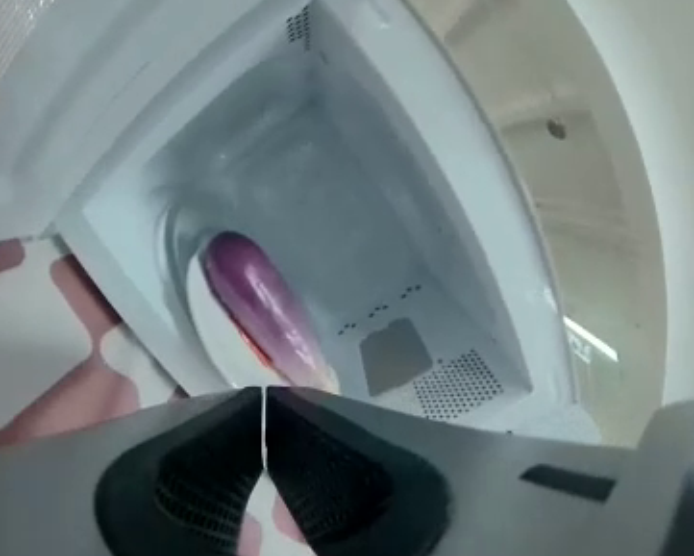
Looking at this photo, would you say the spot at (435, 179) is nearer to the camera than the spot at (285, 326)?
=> Yes
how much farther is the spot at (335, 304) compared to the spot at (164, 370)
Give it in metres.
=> Along the depth axis, the spot at (335, 304) lies beyond the spot at (164, 370) by 0.246 m.
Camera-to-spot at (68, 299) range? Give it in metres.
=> The estimated depth of the spot at (68, 299) from the camera is 0.133 m.
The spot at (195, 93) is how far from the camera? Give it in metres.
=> In camera coordinates, the spot at (195, 93) has a depth of 0.118 m.
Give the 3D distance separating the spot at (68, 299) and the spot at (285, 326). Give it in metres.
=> The direct distance between the spot at (68, 299) and the spot at (285, 326) works out to 0.156 m.
